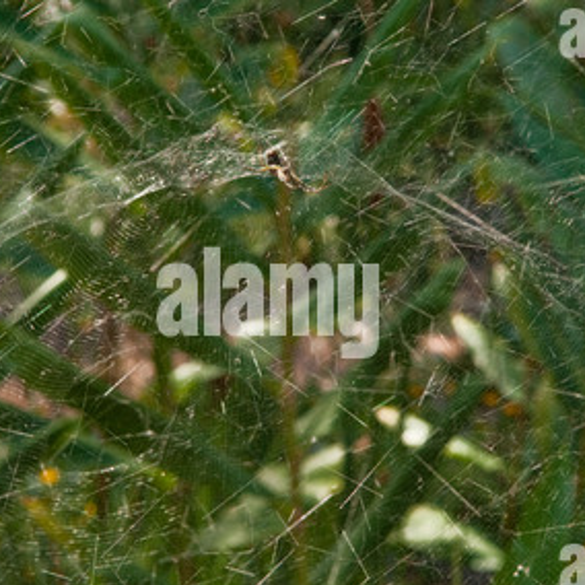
Could you tell me the width of the green leaf @ (493, 357)?
-> 1.4cm
Longest side of the spider — how long?
(1) 5.5cm
(2) 2.6cm
-> 2
